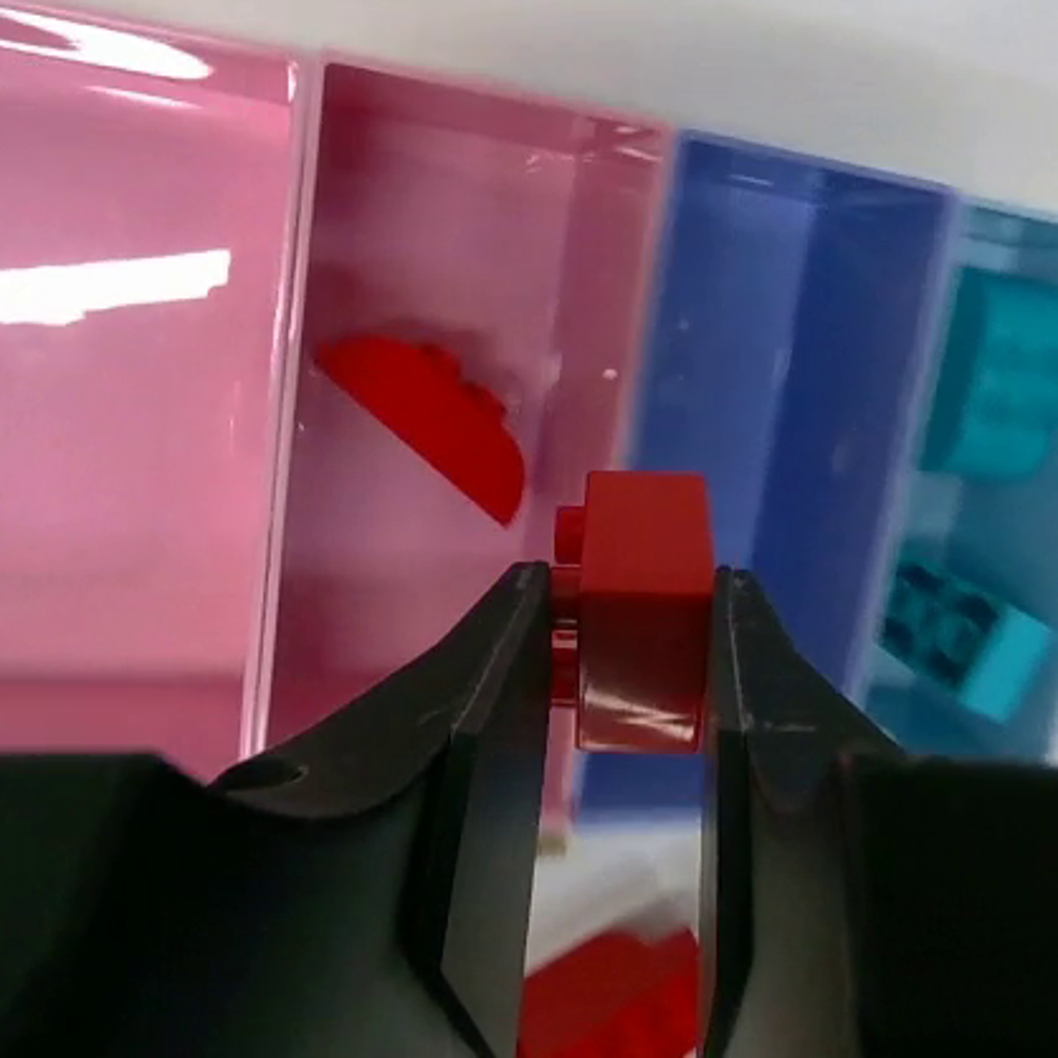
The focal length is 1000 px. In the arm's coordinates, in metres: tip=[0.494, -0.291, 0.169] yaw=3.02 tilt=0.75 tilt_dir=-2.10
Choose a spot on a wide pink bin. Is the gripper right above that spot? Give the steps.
Wide pink bin: at (87, 203)
Where the gripper would land: (612, 591)
Error right in the image ≈ -0.088 m
Error up in the image ≈ 0.064 m
Image right, in the arm's axes = (cos(yaw), sin(yaw)) = (cos(3.02), sin(3.02)) = (-0.993, 0.121)
Image up, in the arm's axes = (-sin(yaw), cos(yaw)) = (-0.121, -0.993)
Move = error right × image right + error up × image up = -0.088 × (-0.993, 0.121) + 0.064 × (-0.121, -0.993) = (0.080, -0.074) m
New position = tip + move = (0.494, -0.291) + (0.080, -0.074) = (0.574, -0.365) m
Distance to move = √(0.080² + (-0.074)²) = 0.109 m
Lined up (within 0.02 m)? 0.109 ≥ 0.02, so no
